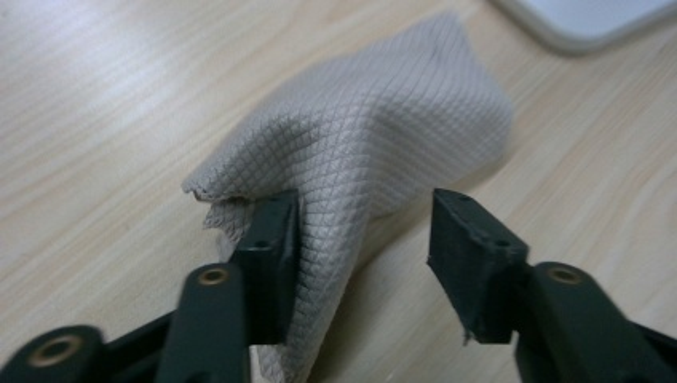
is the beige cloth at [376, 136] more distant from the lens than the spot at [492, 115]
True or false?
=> False.
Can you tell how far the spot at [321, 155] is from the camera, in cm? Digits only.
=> 8.8
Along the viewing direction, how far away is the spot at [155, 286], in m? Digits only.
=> 0.127
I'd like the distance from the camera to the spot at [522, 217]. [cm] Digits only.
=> 13.2
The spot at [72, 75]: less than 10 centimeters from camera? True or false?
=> False.
